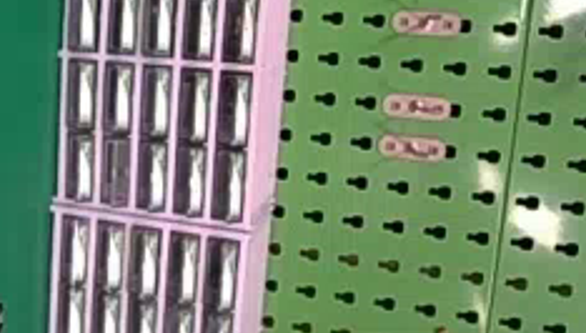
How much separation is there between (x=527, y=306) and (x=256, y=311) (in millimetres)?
324

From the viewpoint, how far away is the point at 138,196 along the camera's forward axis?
1.853ft

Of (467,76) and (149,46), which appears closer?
(149,46)

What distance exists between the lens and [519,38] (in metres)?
0.637

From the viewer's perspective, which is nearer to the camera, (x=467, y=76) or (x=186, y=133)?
(x=186, y=133)

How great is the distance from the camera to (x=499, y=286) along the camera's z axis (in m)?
0.679

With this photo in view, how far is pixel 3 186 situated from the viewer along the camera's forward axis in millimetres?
504

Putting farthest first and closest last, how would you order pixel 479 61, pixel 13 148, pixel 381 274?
1. pixel 381 274
2. pixel 479 61
3. pixel 13 148

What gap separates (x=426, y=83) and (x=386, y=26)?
0.276 ft

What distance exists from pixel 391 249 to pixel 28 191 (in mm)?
429

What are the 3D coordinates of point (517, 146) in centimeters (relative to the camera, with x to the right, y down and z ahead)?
(26.1, -2.5, 65.4)

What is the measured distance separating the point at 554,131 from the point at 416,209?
0.180 meters

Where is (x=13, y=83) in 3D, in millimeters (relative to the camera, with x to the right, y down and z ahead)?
(-269, -80, 497)

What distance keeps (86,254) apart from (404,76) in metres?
0.420

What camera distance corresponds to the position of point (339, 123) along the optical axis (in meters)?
0.678

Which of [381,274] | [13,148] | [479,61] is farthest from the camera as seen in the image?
[381,274]

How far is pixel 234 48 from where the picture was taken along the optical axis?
0.535 metres

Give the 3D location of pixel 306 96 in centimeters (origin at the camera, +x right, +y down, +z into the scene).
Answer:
(1.6, -8.9, 67.9)

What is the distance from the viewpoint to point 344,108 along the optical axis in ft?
2.215

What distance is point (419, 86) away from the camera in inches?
25.96

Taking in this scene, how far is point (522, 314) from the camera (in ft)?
2.231

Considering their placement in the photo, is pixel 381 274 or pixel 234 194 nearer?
pixel 234 194

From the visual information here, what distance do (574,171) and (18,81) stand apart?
61.5cm
